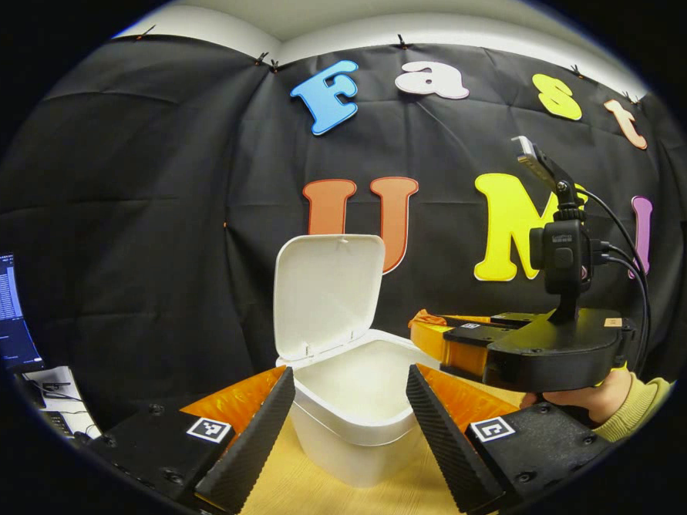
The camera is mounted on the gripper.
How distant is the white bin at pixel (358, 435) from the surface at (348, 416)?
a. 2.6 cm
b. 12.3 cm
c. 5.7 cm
a. 2.6 cm
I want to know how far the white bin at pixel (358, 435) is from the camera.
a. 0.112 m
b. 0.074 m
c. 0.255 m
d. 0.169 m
d. 0.169 m
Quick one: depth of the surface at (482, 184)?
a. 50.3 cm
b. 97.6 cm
a. 50.3 cm
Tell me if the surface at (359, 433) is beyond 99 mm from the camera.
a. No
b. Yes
b. Yes
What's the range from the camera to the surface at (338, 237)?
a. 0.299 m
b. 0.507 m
a. 0.299 m
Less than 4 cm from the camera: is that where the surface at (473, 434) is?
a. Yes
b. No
b. No
